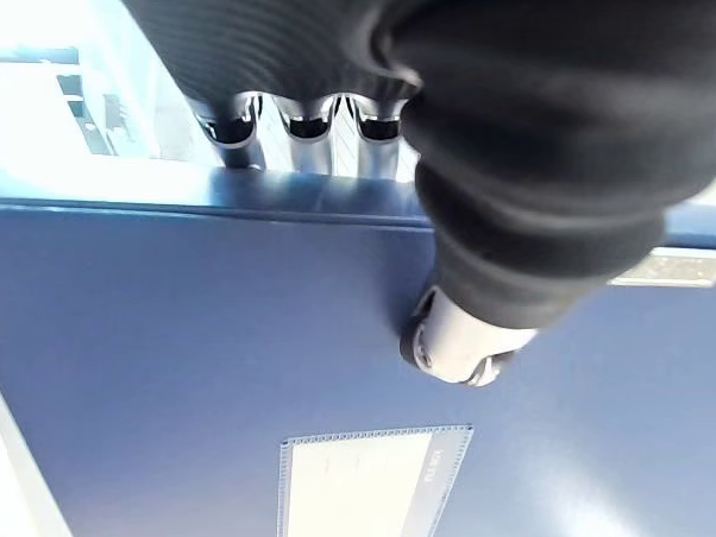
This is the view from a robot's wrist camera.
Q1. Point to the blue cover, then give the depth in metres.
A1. x=206, y=340, 0.122 metres

